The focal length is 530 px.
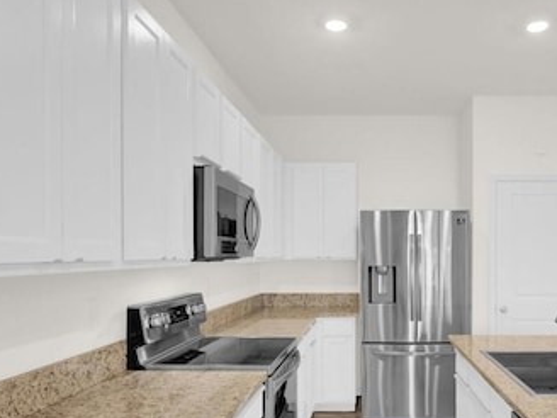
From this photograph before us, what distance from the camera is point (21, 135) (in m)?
1.25

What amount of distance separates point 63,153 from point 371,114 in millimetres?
4048

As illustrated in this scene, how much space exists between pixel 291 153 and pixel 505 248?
2259mm

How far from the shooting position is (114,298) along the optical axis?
7.74 ft

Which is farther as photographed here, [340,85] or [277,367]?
[340,85]

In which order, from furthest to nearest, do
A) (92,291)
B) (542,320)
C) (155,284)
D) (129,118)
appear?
(542,320) > (155,284) > (92,291) > (129,118)

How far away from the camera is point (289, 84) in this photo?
4366mm

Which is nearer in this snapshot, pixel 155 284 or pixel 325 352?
pixel 155 284

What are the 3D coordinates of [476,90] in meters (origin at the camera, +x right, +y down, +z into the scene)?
(1.63, -0.97, 4.22)

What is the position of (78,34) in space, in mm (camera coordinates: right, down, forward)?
(-487, -434, 1520)

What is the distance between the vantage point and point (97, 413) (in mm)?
1744

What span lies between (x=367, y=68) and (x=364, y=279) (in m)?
1.66

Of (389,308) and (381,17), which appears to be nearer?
(381,17)

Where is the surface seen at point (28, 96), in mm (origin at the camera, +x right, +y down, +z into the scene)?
(-514, -232, 1279)

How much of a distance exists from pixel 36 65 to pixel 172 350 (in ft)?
5.50

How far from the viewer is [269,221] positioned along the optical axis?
4.12 metres

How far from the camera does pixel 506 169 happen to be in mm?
4248

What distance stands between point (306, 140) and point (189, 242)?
3184 mm

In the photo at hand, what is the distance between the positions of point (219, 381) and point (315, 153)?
3.45 meters

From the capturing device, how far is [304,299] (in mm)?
5069

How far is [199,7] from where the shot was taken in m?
3.13

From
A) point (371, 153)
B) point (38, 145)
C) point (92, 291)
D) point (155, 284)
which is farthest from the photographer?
point (371, 153)

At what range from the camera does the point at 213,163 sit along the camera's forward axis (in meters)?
2.55
